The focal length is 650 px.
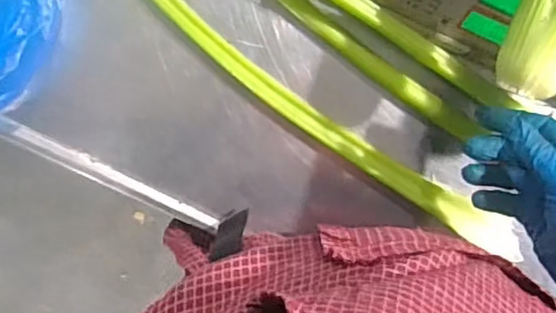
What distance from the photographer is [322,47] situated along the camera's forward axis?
1.769 feet

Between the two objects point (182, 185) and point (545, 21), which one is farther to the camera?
point (182, 185)

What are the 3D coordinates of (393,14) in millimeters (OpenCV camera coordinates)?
(95, -116, 523)

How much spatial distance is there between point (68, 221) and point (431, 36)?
3.463ft

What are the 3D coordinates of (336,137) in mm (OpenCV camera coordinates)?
(50, -16, 552)

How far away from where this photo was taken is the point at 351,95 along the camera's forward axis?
0.551 meters

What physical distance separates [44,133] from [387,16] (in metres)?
0.302

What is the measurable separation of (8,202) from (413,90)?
3.571 feet

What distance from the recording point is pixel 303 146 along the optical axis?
558mm

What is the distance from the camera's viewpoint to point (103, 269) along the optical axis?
4.567 feet

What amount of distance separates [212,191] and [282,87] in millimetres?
108

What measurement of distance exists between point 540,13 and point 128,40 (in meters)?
0.316

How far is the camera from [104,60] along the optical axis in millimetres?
541

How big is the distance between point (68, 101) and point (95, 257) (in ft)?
2.956

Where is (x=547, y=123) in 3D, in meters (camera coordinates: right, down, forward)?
(0.195, -0.024, 0.460)

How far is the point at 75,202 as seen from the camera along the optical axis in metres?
1.382

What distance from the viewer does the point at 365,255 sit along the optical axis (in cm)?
40.5

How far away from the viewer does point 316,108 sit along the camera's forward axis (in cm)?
55.3

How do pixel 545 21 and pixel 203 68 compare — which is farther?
pixel 203 68

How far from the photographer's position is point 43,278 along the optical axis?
4.665ft
